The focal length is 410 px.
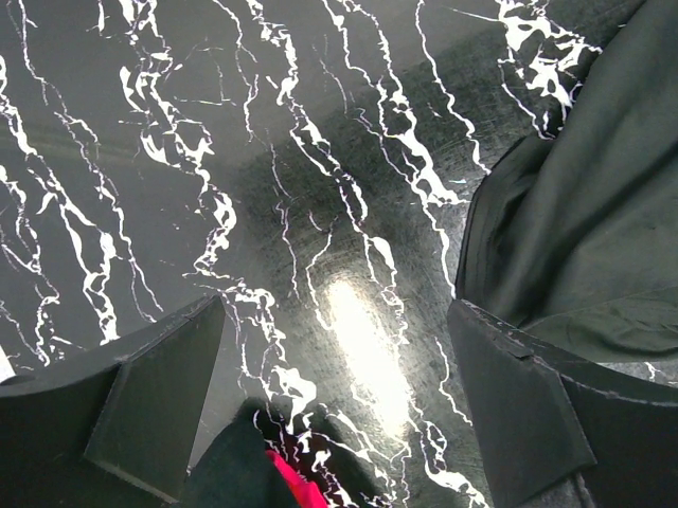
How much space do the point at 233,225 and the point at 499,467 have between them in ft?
0.860

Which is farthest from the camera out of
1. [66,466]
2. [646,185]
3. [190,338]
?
[646,185]

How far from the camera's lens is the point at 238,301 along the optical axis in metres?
0.329

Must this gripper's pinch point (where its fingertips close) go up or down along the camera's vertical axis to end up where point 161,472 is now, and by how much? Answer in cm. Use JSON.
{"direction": "down", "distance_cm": 3.4}

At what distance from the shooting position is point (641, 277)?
284mm

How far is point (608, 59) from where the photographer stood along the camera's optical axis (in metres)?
0.267

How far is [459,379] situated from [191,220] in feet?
0.792

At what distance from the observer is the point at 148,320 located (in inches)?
13.44

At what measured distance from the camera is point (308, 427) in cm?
33.5

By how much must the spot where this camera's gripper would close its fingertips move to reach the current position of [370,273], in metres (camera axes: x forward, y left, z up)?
(0.162, -0.024, 0.007)

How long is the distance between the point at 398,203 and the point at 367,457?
0.205m

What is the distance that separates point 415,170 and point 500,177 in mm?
59

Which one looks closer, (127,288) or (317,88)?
(317,88)

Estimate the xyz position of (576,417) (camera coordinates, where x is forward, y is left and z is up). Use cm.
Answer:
(7.0, -4.1, -2.7)

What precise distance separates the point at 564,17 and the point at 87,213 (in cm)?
38.3

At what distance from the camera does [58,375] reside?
0.253 ft

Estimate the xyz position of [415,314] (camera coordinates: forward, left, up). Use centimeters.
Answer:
(31.1, -5.7, -4.3)

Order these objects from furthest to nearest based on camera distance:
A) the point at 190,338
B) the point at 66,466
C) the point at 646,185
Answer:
1. the point at 646,185
2. the point at 190,338
3. the point at 66,466

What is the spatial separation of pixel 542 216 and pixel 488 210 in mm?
35

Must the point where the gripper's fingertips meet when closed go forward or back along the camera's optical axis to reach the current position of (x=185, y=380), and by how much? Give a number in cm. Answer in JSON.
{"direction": "back", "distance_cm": 3.4}

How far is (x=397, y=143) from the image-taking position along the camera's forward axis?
296 millimetres

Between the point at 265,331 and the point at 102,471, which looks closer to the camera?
the point at 102,471

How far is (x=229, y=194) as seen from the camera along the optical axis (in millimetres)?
318

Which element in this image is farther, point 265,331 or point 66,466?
point 265,331

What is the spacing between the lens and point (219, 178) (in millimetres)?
318

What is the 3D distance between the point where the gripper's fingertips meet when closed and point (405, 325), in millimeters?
175

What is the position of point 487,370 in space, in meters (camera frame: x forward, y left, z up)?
(0.112, -0.040, -0.031)
